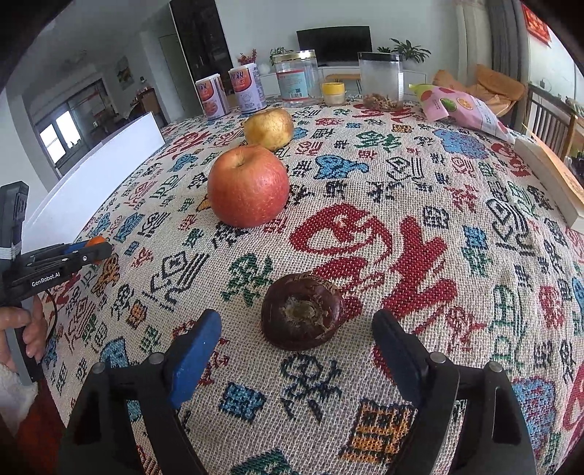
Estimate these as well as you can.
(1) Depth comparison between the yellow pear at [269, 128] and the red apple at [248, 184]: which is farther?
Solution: the yellow pear
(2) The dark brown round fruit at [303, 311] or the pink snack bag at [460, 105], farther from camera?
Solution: the pink snack bag
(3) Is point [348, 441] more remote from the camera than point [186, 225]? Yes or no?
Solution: no
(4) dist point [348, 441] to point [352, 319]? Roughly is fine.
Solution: 0.07 meters
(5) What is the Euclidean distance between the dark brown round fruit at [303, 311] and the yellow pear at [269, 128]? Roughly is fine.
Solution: 0.22 meters
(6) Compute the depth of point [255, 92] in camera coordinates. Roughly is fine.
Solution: 0.40 meters
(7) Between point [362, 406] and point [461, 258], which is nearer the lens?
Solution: point [362, 406]
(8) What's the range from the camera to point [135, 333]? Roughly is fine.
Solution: 0.14 meters
